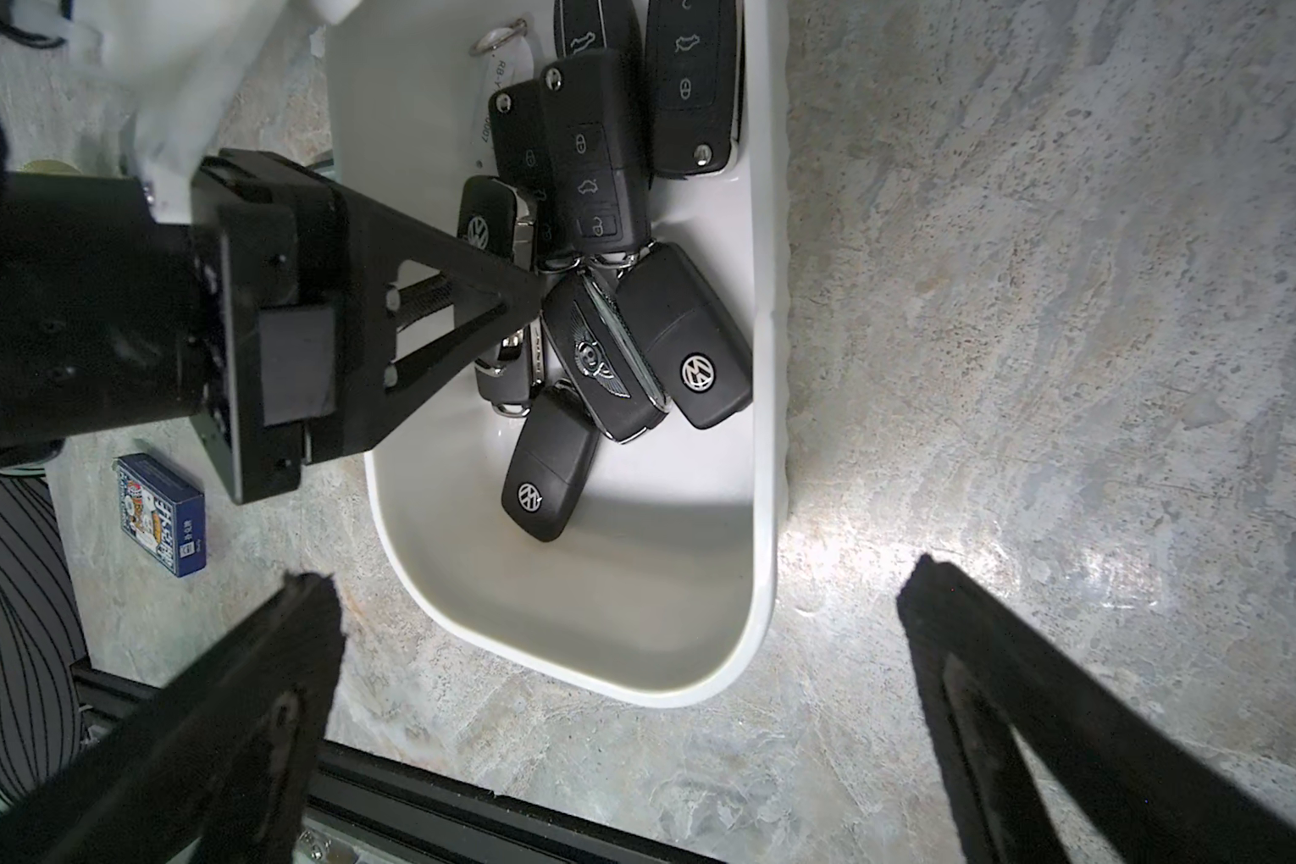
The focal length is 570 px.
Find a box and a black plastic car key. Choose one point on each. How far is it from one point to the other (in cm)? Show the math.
Box: at (163, 506), depth ≈ 41.1 cm
Black plastic car key: at (592, 103), depth ≈ 20.5 cm
Gap across the image ≈ 36.9 cm
Depth gap = 41.1 - 20.5 = 20.6 cm
Distance = √(gap across the image² + depth gap²) = √(36.9² + 20.6²) = 42.3 cm
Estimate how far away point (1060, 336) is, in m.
0.173
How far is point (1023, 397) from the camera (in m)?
0.178
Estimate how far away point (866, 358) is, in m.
0.197
